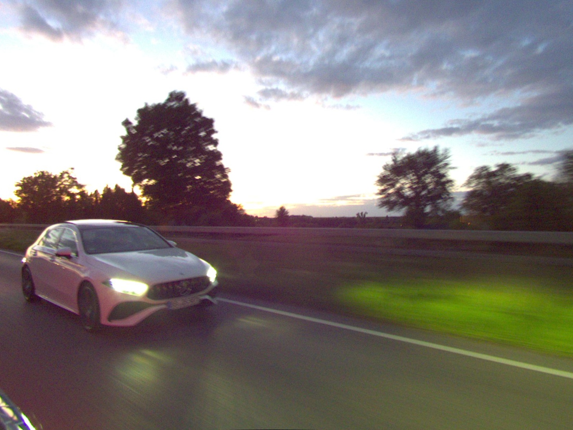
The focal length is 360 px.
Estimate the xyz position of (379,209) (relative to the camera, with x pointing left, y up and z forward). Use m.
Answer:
(-16.63, 0.99, 64.36)

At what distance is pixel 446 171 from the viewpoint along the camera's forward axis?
183 ft

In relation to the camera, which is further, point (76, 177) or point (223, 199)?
point (76, 177)

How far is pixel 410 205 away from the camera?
2254 inches

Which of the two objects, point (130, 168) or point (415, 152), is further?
point (415, 152)

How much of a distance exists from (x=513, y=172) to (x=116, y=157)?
2471 inches

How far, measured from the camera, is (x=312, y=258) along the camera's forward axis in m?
7.73

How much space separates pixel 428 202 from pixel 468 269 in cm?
5351

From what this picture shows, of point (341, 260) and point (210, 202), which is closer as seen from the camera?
point (341, 260)

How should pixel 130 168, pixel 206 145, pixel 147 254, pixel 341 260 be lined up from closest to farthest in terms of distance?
1. pixel 147 254
2. pixel 341 260
3. pixel 130 168
4. pixel 206 145

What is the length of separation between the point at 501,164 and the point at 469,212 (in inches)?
390

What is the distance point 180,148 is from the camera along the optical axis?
3104cm

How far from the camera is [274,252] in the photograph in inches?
353

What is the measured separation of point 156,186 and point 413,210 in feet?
108

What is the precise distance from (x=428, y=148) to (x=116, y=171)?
4690 centimetres

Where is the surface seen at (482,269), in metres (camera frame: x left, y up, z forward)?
(-3.15, -0.85, 5.84)

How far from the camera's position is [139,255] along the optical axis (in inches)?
250

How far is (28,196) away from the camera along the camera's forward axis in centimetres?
6197

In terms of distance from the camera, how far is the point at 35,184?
209 ft

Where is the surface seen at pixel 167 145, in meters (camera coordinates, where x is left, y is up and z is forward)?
(10.38, 5.88, 30.71)

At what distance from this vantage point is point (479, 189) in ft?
209

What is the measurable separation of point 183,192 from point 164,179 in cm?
209

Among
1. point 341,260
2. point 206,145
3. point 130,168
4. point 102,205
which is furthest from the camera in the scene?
point 102,205
